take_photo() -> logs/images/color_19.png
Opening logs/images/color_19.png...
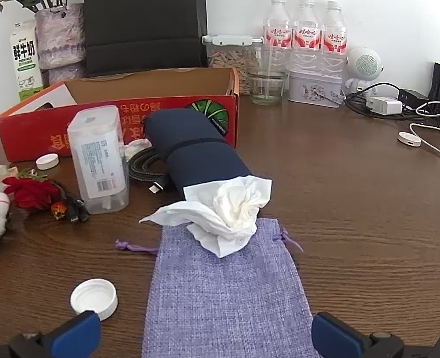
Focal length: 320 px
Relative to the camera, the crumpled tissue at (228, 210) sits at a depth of 22cm.
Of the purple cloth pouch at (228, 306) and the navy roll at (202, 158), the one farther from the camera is the navy roll.
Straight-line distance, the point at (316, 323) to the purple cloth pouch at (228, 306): 8cm.
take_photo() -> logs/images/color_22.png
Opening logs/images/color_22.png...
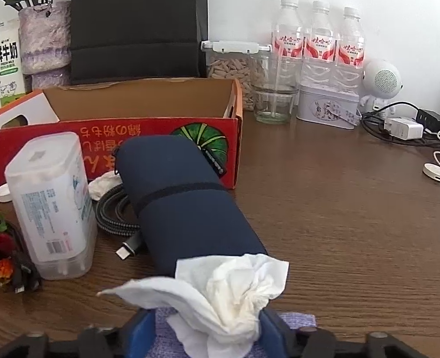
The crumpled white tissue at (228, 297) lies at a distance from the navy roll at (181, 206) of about 8cm.
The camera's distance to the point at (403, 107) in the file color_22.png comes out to 61cm.
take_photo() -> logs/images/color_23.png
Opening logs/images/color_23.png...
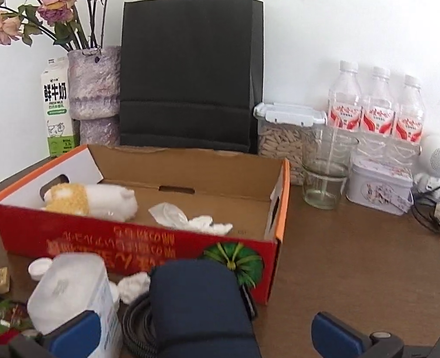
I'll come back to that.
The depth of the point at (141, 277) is 28cm.
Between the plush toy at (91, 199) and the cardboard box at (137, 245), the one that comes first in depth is the cardboard box.
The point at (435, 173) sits 50cm from the camera.
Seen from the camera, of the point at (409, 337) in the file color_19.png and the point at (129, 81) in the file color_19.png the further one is the point at (129, 81) in the file color_19.png.
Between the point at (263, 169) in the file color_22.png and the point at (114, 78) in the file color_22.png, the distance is 38cm.
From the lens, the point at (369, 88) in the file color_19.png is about 66cm away.
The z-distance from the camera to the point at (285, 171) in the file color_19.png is 35cm.
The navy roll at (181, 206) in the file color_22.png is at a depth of 19cm.
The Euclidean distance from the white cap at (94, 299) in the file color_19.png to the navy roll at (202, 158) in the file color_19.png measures 14cm.
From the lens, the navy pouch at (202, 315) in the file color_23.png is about 20cm away.
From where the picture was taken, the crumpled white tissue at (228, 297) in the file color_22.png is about 13cm away.
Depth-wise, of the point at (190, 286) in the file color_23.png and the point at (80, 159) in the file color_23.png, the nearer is the point at (190, 286) in the file color_23.png.
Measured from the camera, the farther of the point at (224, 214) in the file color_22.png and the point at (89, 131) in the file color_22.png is the point at (89, 131) in the file color_22.png.
